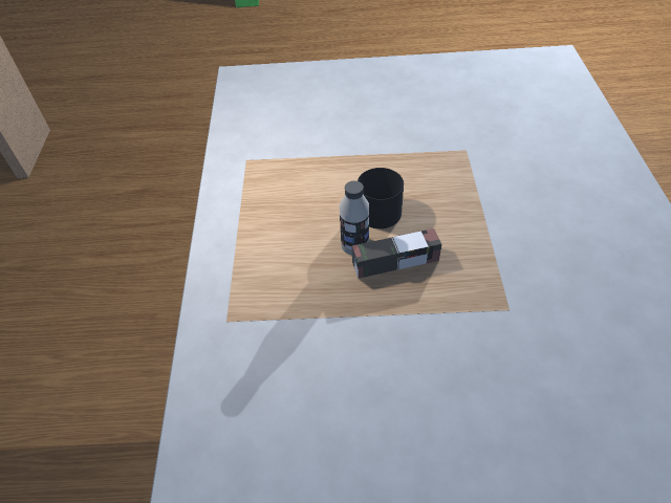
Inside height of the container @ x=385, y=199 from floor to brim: 7 cm
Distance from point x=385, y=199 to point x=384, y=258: 11 cm
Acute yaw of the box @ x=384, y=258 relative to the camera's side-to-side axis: 14 deg
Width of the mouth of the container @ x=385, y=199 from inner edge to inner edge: 8 cm
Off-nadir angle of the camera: 40 deg
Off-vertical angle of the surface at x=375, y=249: 90 deg
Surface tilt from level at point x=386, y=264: 90 deg
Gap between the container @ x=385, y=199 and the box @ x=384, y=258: 6 cm
